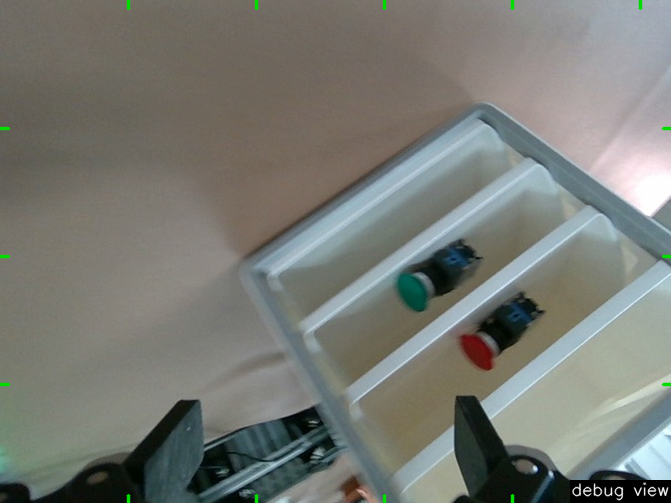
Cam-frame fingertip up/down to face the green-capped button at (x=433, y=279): up
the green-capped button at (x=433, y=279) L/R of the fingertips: right
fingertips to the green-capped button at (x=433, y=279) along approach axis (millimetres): 182
